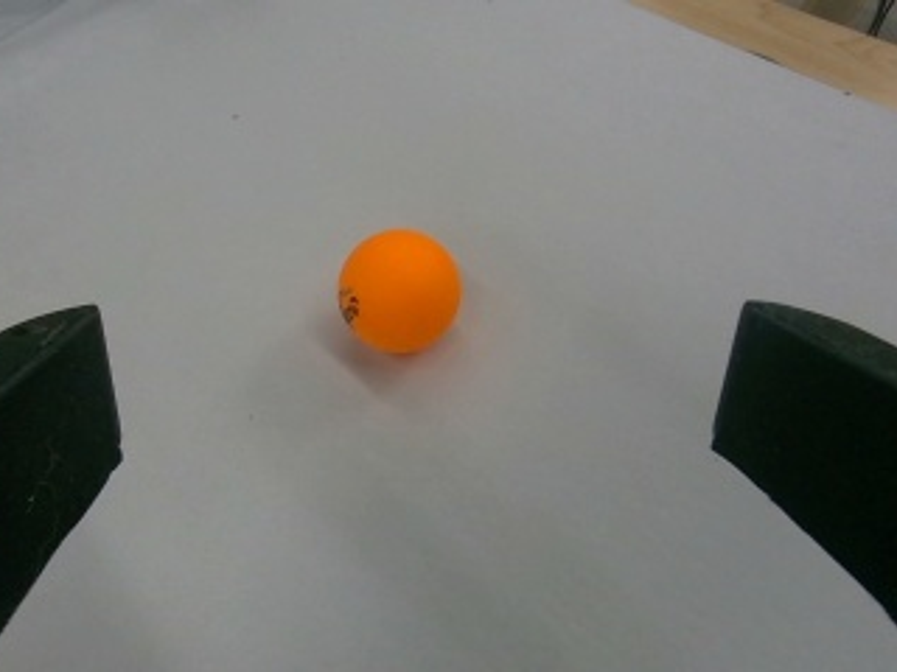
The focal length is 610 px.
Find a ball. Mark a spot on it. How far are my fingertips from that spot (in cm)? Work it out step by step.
Where the fingertips would meet: at (420, 371), depth ≈ 11.2 cm
Ball: at (402, 289), depth ≈ 18.7 cm
Ahead = object depth − fingertip depth = 18.7 − 11.2 = 7.5 cm
Right of the fingertips ≈ 0.1 cm
Down from the fingertips ≈ -2.1 cm
Straight-line distance = √(ahead² + right² + down²) = √(7.5² + 0.1² + (-2.1)²) = 7.8 cm
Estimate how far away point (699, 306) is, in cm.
22.2
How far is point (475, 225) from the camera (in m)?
0.246
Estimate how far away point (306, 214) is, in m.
0.250
